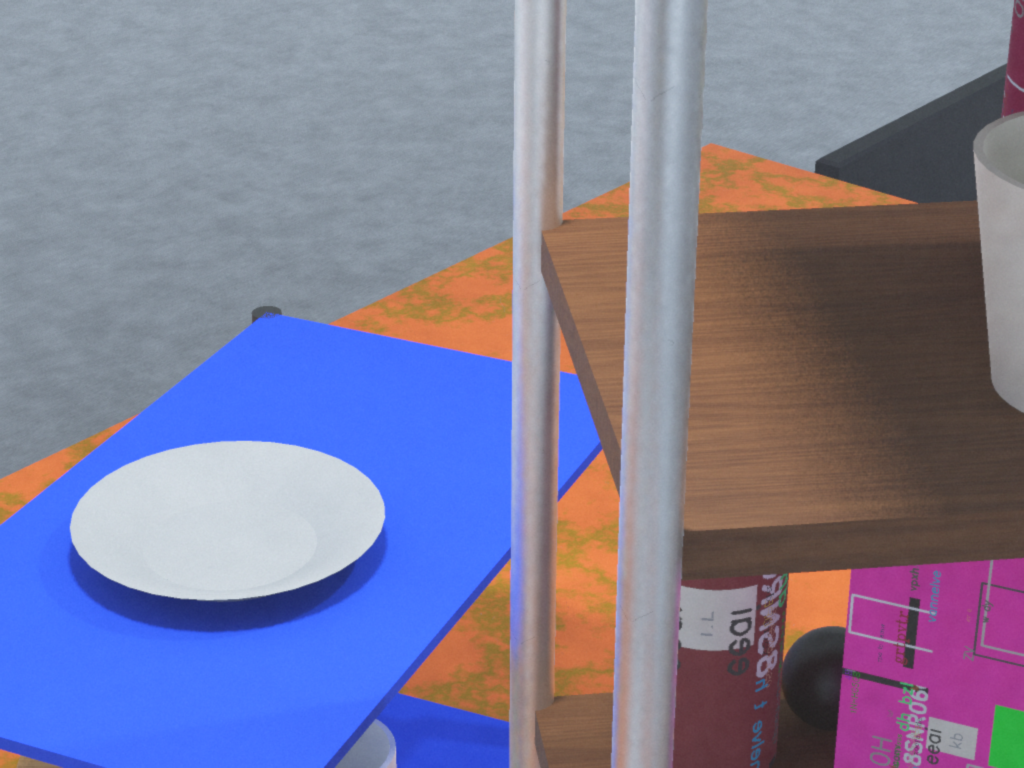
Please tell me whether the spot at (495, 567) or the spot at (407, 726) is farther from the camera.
the spot at (407, 726)

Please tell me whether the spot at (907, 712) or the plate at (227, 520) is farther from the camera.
the plate at (227, 520)

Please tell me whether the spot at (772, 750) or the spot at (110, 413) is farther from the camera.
the spot at (110, 413)

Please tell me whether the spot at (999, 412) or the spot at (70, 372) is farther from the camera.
the spot at (70, 372)

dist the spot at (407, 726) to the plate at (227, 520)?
30.2 centimeters

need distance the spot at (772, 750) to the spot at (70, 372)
282.3 centimeters

